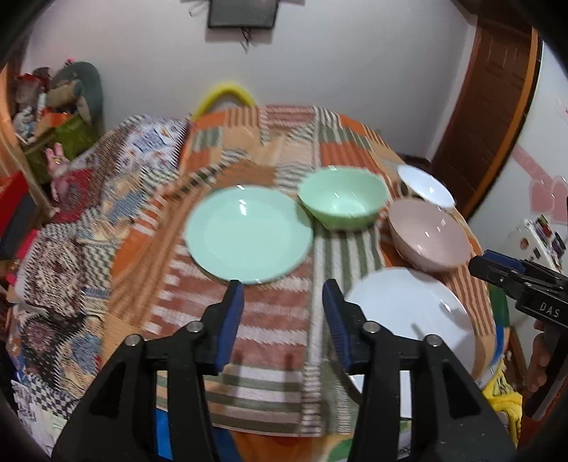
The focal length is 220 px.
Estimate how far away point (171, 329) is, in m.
0.21
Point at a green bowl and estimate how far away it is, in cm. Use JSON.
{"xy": [342, 202], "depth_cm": 37.4}
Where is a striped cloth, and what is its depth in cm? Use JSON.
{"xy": [269, 313], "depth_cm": 24.0}
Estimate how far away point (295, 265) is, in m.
0.28
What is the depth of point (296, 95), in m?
1.31
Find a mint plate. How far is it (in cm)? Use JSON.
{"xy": [248, 234], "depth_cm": 32.1}
